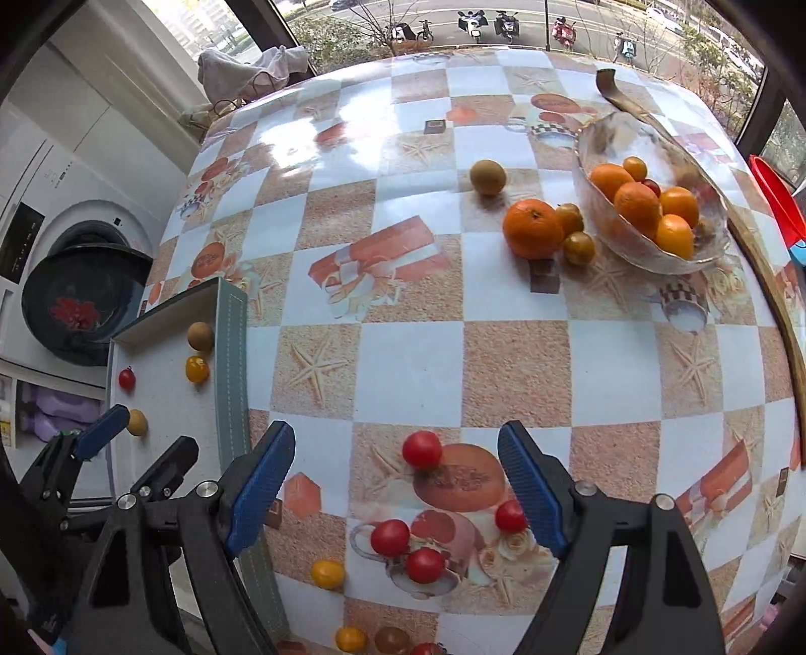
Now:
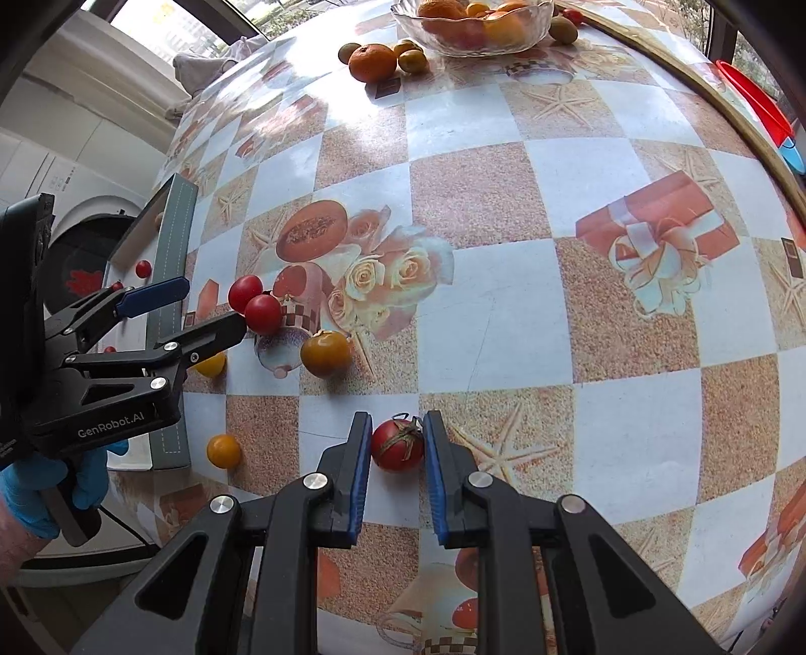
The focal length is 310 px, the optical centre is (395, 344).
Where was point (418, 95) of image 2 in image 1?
[582, 313]
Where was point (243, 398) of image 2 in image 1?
[369, 603]
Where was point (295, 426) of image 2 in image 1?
[434, 629]
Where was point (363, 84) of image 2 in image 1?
[512, 253]
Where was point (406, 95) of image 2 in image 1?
[568, 306]
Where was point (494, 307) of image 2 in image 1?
hidden
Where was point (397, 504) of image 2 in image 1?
out of view
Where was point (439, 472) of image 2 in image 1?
on the gripper
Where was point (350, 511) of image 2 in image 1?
on the gripper
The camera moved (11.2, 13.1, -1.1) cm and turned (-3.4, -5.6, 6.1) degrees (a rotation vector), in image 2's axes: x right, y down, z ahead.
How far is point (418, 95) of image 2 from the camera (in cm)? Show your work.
Match in image 1: (582, 313)
Lens distortion: too large to triangulate
Depth ≈ 16.3 cm
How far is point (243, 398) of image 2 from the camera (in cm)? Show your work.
Match in image 1: (369, 603)
Lens distortion: too large to triangulate
Depth ≈ 17.4 cm
